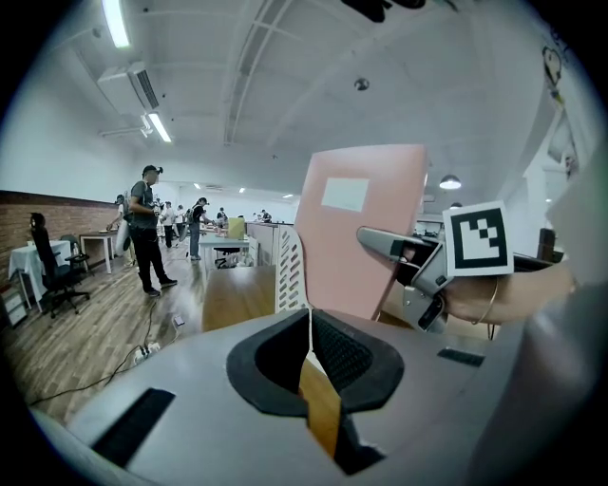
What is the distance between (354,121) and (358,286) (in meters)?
4.048

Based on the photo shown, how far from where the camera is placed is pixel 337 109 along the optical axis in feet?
8.025

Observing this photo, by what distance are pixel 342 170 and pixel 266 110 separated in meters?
3.695

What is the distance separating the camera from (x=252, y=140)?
357.7 cm

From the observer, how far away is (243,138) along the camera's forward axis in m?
3.451

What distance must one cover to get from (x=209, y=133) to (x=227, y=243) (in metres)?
3.579

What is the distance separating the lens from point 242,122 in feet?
9.178

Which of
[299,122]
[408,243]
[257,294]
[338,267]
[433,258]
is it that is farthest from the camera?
[299,122]

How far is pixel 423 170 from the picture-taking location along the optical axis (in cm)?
15.7

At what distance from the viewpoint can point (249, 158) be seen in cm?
407.7

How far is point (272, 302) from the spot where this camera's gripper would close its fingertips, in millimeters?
525

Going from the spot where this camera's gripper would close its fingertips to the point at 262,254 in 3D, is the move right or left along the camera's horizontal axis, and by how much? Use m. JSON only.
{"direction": "left", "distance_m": 0.608}

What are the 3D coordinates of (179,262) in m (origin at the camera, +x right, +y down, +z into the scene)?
(-3.174, 0.530, 2.898)

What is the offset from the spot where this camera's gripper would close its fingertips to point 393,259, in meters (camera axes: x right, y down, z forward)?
(0.103, -0.030, 0.054)

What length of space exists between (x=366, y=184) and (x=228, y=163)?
5108 millimetres

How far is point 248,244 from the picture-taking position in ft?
6.023

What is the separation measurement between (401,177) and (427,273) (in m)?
0.140

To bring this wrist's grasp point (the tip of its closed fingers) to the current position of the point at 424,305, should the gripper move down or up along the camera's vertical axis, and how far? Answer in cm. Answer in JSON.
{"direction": "down", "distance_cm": 2.8}

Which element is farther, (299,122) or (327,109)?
(299,122)

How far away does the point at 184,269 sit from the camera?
2.582 meters

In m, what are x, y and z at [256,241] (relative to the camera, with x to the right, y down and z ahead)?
(-0.603, 0.002, 1.723)

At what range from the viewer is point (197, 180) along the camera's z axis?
3804 millimetres

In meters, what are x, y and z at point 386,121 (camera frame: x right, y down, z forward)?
(1.897, -2.848, 2.523)

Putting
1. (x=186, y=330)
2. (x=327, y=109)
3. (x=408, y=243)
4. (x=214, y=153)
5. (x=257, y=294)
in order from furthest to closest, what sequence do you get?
1. (x=214, y=153)
2. (x=327, y=109)
3. (x=186, y=330)
4. (x=257, y=294)
5. (x=408, y=243)

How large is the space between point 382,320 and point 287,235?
1.497ft

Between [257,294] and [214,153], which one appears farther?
[214,153]

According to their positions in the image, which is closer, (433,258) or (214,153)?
(433,258)
